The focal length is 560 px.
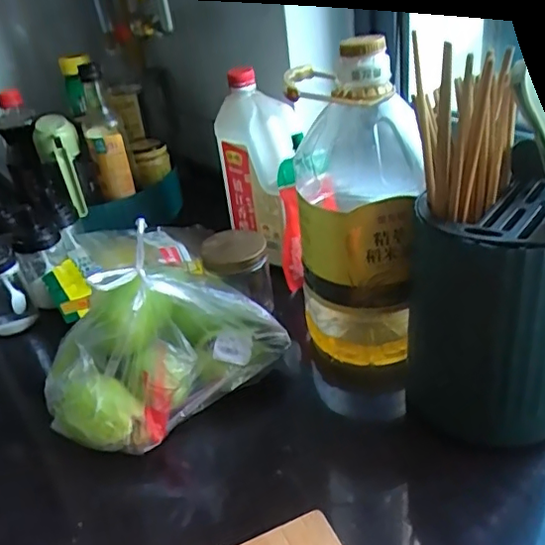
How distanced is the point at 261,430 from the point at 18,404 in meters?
0.365

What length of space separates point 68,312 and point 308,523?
0.379m

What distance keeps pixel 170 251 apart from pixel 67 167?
0.216 meters

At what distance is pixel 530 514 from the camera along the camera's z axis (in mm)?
449

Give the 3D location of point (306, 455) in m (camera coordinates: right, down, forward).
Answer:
(0.042, 0.222, 0.681)

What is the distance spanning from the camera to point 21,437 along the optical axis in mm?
813

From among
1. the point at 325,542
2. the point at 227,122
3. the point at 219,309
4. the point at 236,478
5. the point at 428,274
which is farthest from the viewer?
the point at 227,122

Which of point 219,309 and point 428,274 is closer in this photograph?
point 428,274

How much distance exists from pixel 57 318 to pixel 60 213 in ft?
0.469

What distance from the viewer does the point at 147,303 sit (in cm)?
53.5

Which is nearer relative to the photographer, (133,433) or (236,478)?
(133,433)

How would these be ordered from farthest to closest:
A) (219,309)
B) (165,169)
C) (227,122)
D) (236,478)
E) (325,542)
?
(165,169) → (227,122) → (236,478) → (219,309) → (325,542)

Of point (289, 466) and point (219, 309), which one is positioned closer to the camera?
point (219, 309)

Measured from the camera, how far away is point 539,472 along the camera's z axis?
48.1 centimetres

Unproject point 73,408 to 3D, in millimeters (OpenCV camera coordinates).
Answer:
(-185, 127, 522)

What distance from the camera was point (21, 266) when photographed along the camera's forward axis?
710 millimetres

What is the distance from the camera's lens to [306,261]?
0.601 m

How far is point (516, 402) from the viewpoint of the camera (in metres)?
0.475

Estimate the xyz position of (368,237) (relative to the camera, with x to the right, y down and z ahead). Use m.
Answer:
(0.092, -0.034, 0.539)

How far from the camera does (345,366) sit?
0.636m

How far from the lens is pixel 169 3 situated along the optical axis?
34.08 inches

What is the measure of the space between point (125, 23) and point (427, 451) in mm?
1046

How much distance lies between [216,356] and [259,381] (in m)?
0.075
